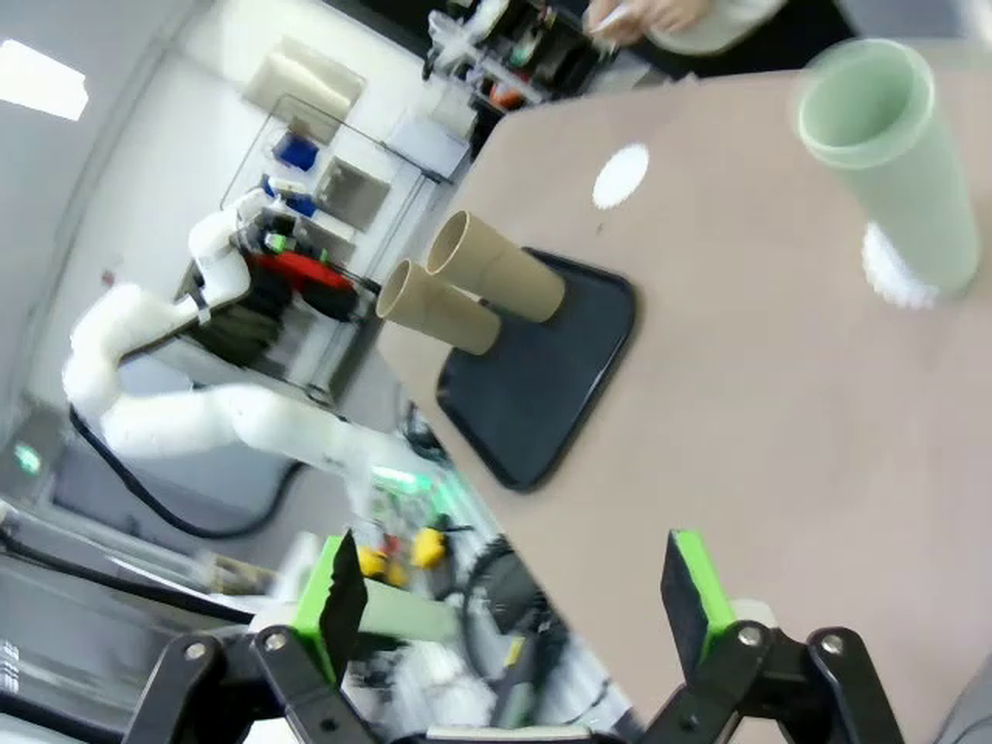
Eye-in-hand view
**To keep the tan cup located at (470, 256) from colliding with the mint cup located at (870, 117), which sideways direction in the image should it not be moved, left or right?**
Right.

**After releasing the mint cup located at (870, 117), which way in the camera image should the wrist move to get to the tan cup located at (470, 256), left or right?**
Left.

